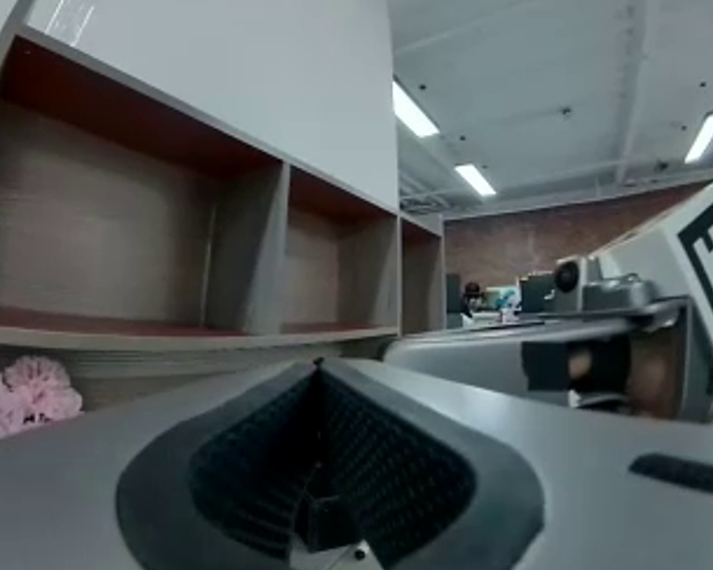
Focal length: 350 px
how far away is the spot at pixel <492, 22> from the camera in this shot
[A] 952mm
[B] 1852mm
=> [B] 1852mm
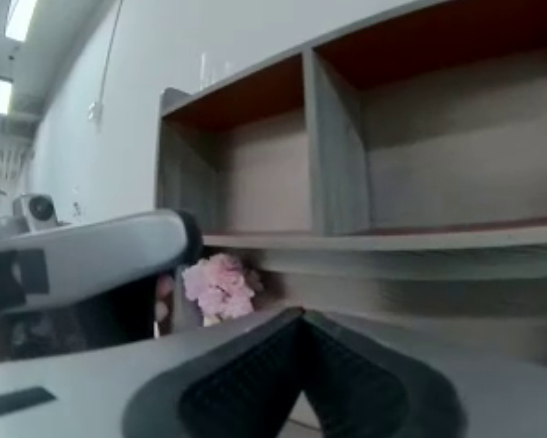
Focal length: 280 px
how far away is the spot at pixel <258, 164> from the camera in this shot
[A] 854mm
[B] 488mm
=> [B] 488mm
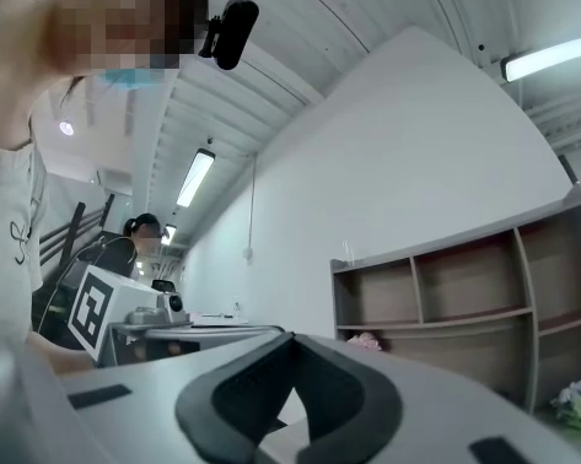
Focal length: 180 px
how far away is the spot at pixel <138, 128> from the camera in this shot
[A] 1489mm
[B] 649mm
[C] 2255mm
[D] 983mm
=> [A] 1489mm
